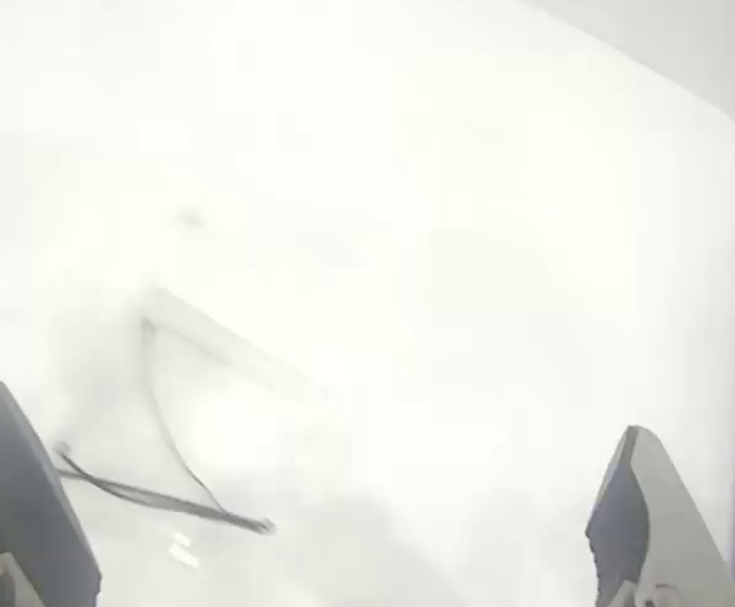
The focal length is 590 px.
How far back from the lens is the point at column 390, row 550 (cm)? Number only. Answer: 31.0
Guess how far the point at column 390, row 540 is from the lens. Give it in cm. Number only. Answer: 31.0
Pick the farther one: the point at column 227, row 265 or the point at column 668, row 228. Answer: point at column 668, row 228
